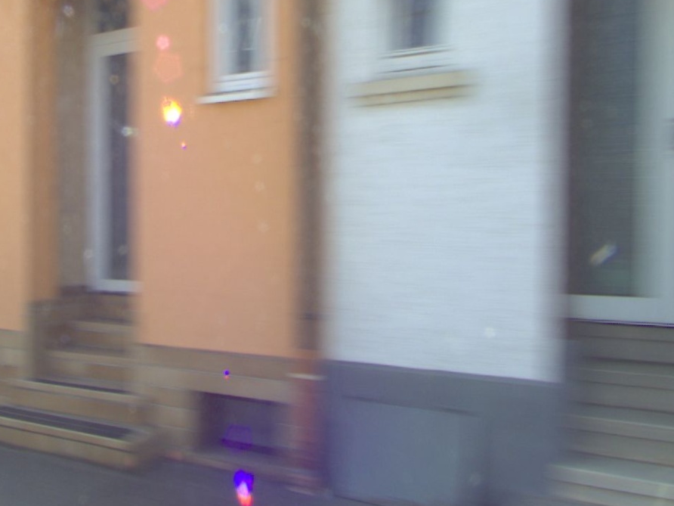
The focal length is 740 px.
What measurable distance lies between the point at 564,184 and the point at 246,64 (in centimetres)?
195

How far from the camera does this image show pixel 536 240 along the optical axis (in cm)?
392

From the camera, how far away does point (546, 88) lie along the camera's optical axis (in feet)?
12.8

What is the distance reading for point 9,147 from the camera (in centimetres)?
522

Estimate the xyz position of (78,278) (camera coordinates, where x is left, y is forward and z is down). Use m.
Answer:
(2.13, 5.85, 0.20)

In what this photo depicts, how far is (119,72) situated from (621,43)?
375 centimetres

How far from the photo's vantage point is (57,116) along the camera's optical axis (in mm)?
5557

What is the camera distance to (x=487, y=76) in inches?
158

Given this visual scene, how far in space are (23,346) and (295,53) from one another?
286 centimetres

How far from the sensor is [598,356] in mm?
4561

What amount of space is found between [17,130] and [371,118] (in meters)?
2.73

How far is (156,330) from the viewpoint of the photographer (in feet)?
15.6

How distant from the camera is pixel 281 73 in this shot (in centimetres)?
437

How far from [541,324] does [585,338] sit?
70 centimetres

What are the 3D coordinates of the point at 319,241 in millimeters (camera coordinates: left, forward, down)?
(115, 4318, -65)

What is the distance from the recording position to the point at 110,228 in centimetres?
600

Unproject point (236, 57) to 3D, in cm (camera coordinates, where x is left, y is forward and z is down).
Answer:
(63, 459, -117)

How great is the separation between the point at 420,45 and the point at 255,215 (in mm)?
1312

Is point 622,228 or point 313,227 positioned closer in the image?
point 313,227

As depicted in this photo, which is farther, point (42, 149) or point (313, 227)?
point (42, 149)

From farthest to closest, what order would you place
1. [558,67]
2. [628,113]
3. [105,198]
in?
[105,198], [628,113], [558,67]

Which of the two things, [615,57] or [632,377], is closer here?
[632,377]

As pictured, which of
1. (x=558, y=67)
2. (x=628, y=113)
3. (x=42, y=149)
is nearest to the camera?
(x=558, y=67)
